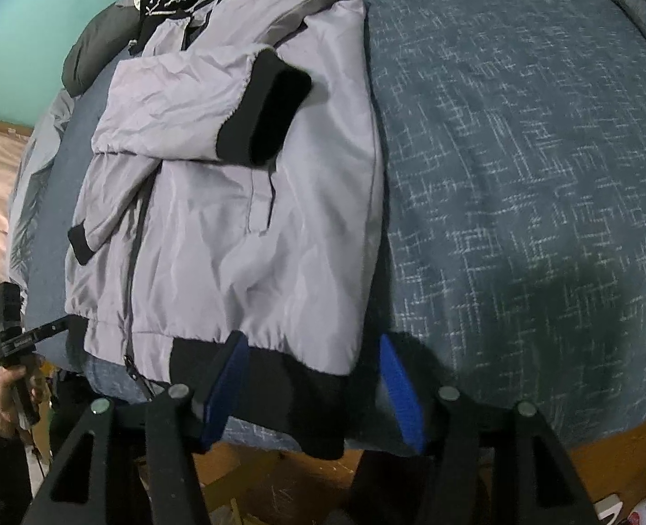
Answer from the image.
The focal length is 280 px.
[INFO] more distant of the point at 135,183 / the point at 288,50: point at 135,183
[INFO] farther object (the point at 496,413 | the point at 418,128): point at 418,128
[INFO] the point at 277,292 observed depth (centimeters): 15.1
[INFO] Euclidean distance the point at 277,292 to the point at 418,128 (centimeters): 12.3
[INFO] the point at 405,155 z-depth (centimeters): 14.3
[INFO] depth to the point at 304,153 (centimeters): 15.3
